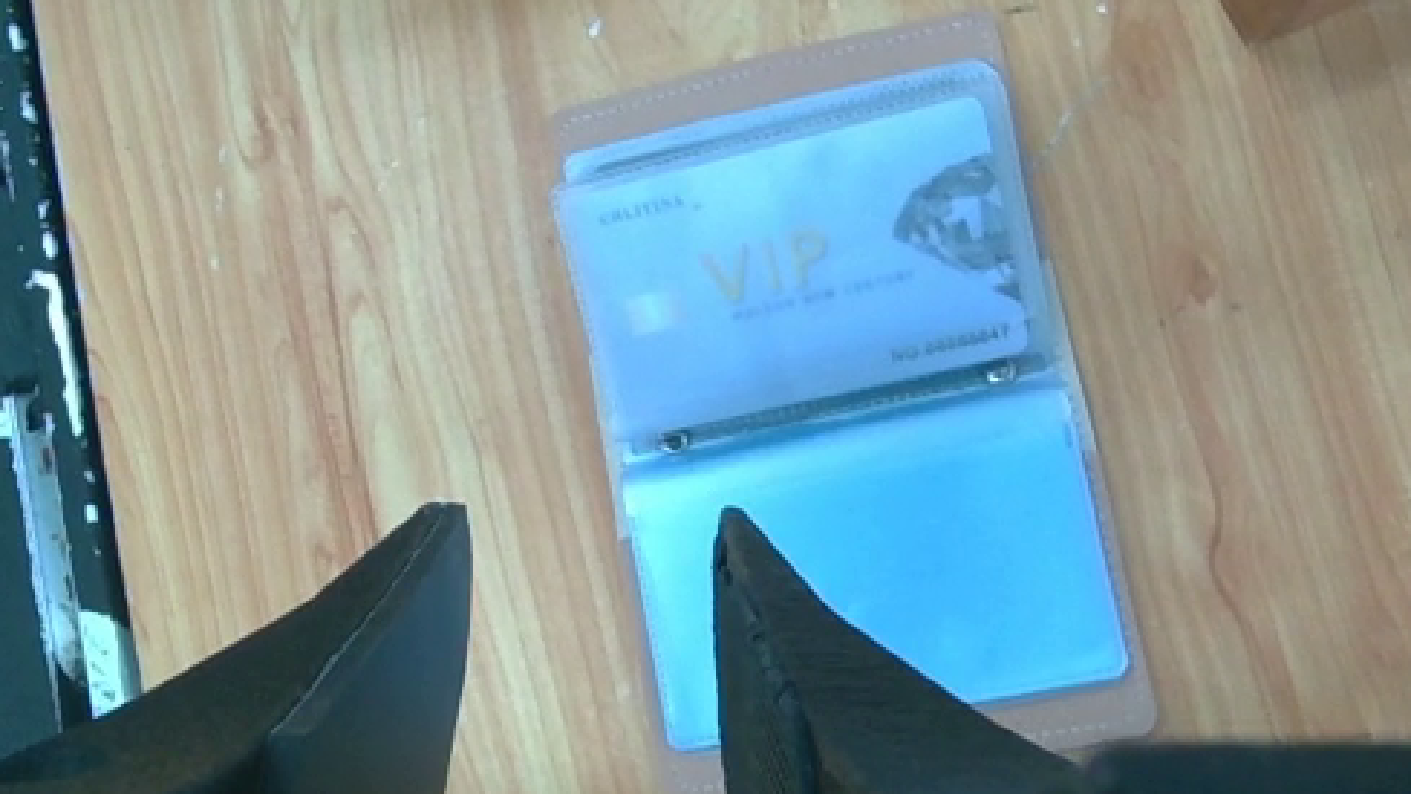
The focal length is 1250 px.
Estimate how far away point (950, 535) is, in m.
0.257
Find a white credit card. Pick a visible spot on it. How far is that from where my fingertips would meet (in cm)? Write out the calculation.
Where the fingertips would meet: at (579, 538), depth ~ 14.9 cm
White credit card: at (797, 272), depth ~ 26.0 cm
Forward = object depth - fingertip depth = 26.0 - 14.9 = 11.1 cm
Right of the fingertips ~ 4.1 cm
Down from the fingertips ~ -4.1 cm
Distance = sqrt(forward**2 + right**2 + down**2) = sqrt(11.1**2 + 4.1**2 + (-4.1)**2) = 12.5 cm
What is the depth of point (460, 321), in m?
0.296
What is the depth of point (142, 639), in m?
0.305
